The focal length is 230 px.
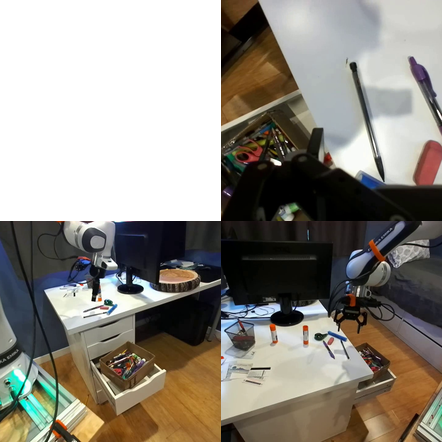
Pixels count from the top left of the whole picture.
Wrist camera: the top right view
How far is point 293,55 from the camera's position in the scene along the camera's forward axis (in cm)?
26.4

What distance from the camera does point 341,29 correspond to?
262 millimetres

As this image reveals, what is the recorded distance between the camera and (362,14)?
0.260 meters

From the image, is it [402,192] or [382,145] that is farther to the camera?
[382,145]

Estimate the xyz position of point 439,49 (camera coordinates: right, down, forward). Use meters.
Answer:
(0.128, -0.073, 0.262)

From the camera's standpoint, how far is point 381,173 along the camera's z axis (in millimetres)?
270

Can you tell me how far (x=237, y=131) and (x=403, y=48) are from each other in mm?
480

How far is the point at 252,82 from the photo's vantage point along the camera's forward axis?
1.024 meters

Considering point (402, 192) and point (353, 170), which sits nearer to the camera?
point (402, 192)

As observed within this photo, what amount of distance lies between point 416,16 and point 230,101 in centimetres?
95.0

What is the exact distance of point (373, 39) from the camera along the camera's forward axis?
0.262 m

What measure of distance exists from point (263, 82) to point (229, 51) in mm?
211

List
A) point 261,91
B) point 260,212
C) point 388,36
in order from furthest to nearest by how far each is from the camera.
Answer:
point 261,91
point 388,36
point 260,212

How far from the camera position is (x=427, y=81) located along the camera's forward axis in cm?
25.9

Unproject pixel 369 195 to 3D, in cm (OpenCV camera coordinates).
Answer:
(1.4, 3.1, 8.1)

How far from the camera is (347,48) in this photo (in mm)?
263

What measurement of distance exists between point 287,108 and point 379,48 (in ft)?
1.429
